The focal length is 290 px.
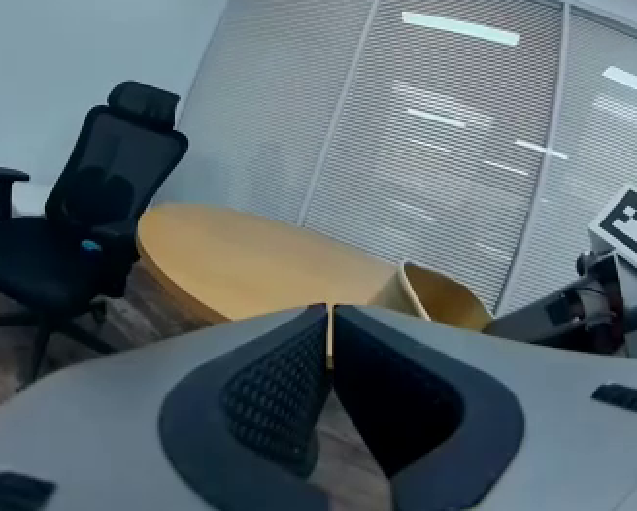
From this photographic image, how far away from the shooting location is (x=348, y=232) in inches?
64.57

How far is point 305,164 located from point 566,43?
175.1 cm

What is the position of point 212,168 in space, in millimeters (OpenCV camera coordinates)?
(-740, -575, 1896)

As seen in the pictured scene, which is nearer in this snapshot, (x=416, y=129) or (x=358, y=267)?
(x=358, y=267)

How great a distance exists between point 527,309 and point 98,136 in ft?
5.394

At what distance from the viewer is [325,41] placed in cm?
151.7

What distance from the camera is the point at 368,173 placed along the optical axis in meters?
1.560

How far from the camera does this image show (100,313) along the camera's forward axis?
1.192 metres

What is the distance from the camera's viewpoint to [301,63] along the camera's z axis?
62.58 inches

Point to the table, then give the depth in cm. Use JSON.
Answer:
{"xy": [251, 257], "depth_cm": 82.7}

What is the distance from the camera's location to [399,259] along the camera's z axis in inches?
62.00

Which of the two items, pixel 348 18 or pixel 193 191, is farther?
pixel 193 191

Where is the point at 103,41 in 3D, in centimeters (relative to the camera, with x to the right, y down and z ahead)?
(-139.0, -122.4, 126.9)

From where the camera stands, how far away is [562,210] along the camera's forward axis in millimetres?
1258

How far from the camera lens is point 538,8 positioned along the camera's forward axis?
41.82 inches

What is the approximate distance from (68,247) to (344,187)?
53.53 inches

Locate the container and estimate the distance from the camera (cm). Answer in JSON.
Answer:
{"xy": [441, 300], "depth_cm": 26.8}

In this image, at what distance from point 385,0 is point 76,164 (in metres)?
1.999

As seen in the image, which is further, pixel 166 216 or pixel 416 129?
pixel 416 129
